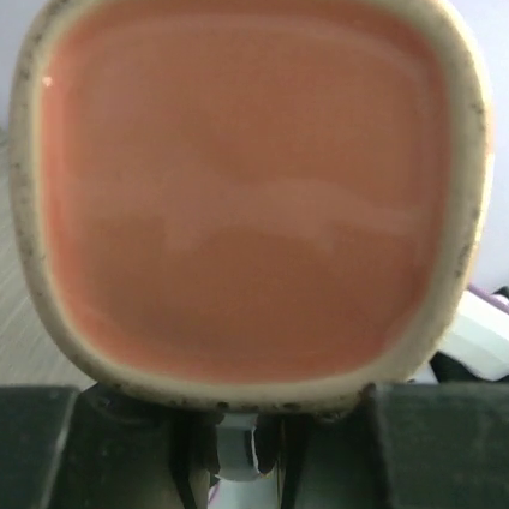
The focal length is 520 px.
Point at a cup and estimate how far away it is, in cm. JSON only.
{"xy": [250, 91], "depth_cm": 5.8}
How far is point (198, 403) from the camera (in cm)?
6.8
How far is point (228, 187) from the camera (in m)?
0.060
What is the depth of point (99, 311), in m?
0.064
